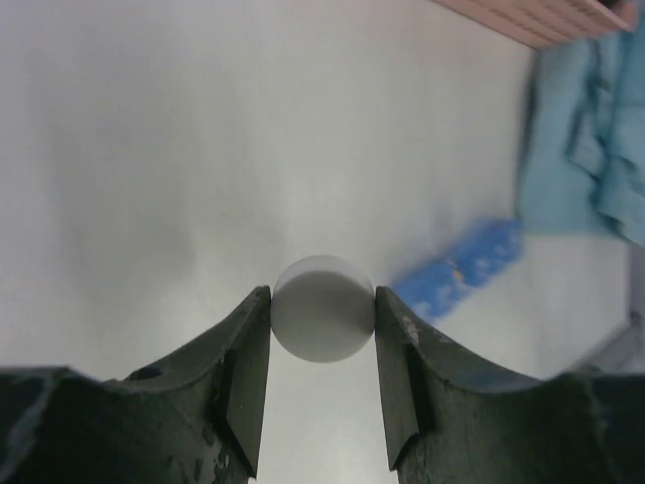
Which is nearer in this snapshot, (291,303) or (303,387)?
(291,303)

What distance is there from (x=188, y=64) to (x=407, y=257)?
8.13 inches

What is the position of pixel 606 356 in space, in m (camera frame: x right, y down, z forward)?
(0.421, 0.175, 0.589)

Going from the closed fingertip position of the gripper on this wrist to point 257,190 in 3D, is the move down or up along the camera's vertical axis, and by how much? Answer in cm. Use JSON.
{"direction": "up", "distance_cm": 5.0}

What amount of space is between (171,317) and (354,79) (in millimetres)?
197

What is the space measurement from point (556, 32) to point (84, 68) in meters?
0.406

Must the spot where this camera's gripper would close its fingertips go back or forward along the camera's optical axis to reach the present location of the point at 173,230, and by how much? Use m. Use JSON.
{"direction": "forward", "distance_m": 0.059}

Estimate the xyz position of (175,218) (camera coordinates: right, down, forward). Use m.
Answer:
(-0.081, -0.012, 0.208)

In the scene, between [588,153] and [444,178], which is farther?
[588,153]

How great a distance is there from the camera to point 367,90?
0.929 ft

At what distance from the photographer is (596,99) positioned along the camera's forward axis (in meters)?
0.446

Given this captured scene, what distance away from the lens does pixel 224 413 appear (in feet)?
0.234

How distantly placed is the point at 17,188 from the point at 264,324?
136 millimetres

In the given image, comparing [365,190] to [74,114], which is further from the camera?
[365,190]

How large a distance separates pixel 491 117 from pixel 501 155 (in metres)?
0.040

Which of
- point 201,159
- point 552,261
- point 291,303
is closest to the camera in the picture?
point 291,303

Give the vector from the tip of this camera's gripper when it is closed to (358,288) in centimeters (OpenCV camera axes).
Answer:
(1.3, -0.3, -1.5)

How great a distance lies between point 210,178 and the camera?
0.218m

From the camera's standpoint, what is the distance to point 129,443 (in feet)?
0.146

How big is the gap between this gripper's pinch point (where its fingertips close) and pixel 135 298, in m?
0.108

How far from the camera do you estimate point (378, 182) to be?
294 millimetres

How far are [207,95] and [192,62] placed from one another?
1.8 cm

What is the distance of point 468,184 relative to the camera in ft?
1.185

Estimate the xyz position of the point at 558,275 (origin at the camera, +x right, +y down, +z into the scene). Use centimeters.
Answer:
(28.7, 4.3, 48.5)

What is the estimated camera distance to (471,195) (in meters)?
0.365

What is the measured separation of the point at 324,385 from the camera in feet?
0.897

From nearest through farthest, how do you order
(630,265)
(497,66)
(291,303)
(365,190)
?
1. (291,303)
2. (365,190)
3. (497,66)
4. (630,265)
